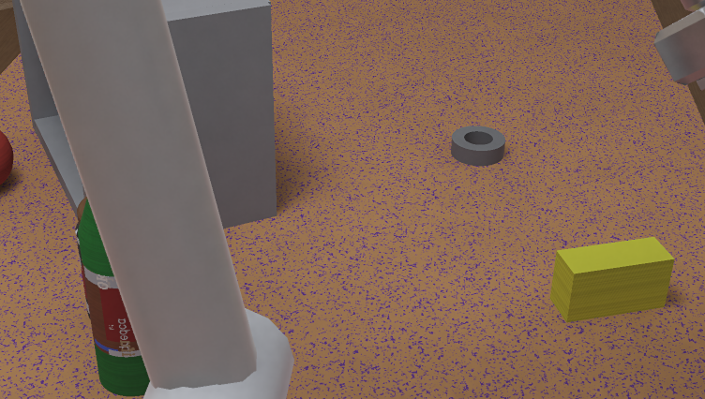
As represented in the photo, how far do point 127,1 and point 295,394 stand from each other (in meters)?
0.415

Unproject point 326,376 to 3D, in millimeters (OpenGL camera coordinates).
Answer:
(-21, -143, -834)

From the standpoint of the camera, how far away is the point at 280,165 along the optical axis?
1.127m

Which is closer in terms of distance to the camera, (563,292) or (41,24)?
(41,24)

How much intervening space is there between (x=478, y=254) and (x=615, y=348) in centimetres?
17.1

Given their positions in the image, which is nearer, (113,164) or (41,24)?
(41,24)

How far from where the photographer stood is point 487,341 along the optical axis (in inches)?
34.44

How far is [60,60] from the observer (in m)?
0.495

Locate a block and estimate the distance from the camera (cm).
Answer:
(610, 279), 88.5 cm

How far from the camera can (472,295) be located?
36.60 inches

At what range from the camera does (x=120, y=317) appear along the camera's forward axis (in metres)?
0.770

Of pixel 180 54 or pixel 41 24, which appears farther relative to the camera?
pixel 180 54

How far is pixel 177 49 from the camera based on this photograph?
90.3 cm

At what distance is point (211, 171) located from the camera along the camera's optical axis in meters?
0.979

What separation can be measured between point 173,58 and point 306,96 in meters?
0.751

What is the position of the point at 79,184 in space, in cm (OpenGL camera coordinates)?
(-27.8, 1.6, -105.2)

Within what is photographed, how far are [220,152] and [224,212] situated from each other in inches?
2.62

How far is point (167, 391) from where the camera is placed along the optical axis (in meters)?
0.598
